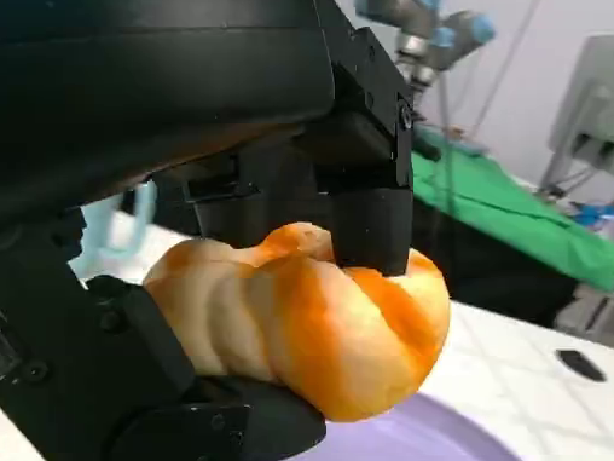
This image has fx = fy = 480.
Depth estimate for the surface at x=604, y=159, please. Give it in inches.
46.6 in, roughly.

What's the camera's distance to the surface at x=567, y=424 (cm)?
Looks like 40.0 cm.

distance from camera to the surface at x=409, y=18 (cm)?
Roughly 104.6 cm from the viewpoint.

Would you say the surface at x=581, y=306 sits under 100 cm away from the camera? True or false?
true

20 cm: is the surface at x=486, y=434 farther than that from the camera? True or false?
true

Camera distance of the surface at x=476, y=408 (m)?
Roughly 0.379 m from the viewpoint.

